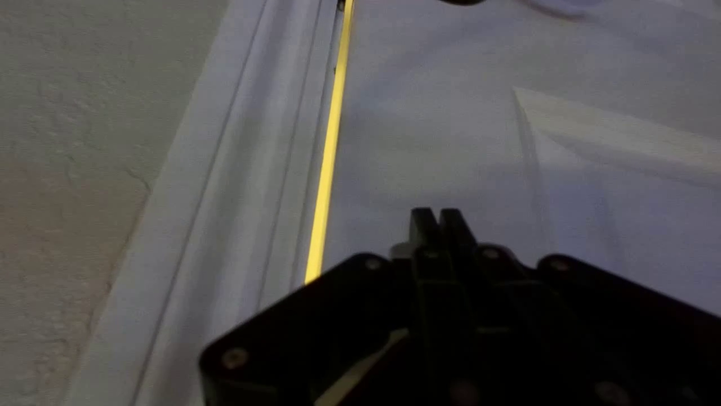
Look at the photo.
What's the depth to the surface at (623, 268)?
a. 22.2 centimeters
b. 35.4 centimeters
a.
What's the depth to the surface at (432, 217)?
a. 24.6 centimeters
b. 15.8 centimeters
b.
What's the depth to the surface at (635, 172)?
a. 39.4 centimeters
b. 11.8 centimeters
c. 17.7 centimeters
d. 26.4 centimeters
d.
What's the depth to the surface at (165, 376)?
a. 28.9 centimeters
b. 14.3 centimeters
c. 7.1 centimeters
b.
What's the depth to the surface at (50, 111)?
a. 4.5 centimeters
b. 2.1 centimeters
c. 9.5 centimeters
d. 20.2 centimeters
d.
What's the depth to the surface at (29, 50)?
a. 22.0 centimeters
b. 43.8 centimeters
a.
